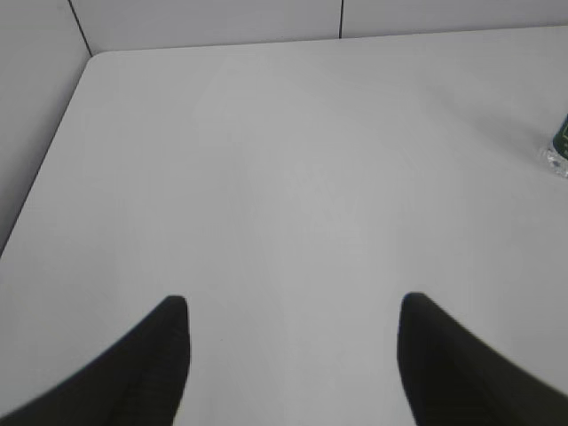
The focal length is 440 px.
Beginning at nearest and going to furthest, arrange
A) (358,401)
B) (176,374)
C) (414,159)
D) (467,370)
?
(467,370)
(176,374)
(358,401)
(414,159)

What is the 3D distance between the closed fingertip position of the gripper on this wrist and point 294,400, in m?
0.23

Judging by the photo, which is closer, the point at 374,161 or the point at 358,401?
the point at 358,401

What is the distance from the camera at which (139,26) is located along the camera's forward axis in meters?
0.65

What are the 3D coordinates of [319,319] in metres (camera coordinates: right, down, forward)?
(0.029, 0.100, 0.359)

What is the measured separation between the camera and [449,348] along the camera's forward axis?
0.291ft

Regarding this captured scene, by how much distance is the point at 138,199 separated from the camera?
0.47 metres

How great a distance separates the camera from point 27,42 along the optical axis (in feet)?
1.68

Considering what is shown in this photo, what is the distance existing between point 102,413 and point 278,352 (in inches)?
11.28

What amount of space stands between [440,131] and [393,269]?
8.15 inches

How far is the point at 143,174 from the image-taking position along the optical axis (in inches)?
19.39

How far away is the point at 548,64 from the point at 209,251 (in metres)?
0.52

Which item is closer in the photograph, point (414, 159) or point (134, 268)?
point (134, 268)

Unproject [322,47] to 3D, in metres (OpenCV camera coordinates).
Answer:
(0.058, -0.230, 0.666)

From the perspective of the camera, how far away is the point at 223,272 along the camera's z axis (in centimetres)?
39.6

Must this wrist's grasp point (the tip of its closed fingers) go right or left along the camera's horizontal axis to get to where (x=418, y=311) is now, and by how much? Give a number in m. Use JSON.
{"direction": "right", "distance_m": 0.029}

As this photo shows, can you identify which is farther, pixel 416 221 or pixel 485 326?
pixel 416 221

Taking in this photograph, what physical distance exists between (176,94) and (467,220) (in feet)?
1.33

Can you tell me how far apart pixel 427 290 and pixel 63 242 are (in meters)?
0.34

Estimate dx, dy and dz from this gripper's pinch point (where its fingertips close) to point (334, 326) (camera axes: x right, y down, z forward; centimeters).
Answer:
(3.8, 6.8, 23.5)

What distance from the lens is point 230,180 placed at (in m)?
0.48

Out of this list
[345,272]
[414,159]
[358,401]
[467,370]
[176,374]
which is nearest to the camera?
[467,370]

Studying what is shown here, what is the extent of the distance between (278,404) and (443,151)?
1.053ft

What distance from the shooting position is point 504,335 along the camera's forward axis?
1.116 ft

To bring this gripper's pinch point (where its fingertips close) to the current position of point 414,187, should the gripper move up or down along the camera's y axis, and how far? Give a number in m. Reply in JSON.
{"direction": "up", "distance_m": 0.047}

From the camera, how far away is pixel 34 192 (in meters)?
0.48

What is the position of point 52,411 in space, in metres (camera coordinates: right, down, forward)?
(-0.037, 0.034, 0.070)
